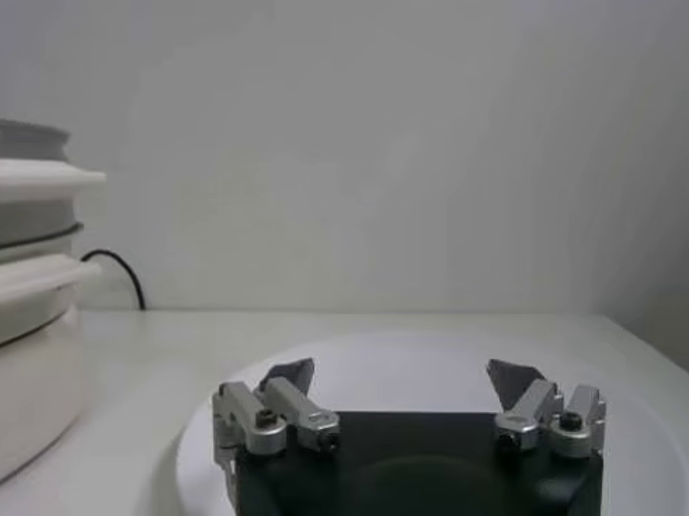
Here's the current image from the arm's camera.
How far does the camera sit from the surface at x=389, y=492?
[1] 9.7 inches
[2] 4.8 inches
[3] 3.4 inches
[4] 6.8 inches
[2] 4.8 inches
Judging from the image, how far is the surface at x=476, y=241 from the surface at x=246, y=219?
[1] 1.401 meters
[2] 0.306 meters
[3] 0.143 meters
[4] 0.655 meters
[2] 0.306 meters
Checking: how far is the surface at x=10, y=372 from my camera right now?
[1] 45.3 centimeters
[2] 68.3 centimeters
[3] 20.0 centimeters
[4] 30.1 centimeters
[4] 30.1 centimeters
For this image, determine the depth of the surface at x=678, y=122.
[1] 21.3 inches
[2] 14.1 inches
[1] 21.3 inches
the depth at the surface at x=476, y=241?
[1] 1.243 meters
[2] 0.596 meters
[2] 0.596 meters
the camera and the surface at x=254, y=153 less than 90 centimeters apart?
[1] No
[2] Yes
[2] Yes
